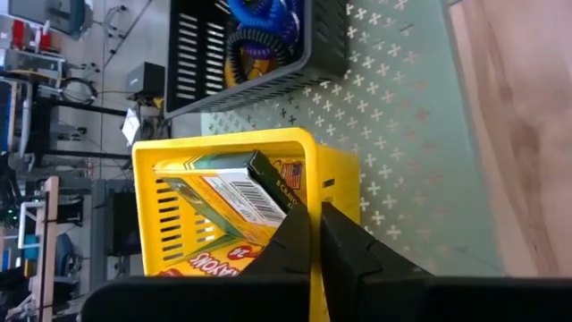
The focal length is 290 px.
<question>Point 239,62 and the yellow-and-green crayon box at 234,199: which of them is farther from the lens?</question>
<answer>point 239,62</answer>
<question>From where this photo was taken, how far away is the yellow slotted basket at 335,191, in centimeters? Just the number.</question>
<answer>12.1</answer>
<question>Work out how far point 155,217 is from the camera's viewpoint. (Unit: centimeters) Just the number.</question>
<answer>17.7</answer>
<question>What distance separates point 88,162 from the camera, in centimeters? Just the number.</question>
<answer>295.1</answer>
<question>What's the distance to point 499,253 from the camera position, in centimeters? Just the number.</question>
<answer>11.4</answer>
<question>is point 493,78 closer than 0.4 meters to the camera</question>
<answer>yes</answer>
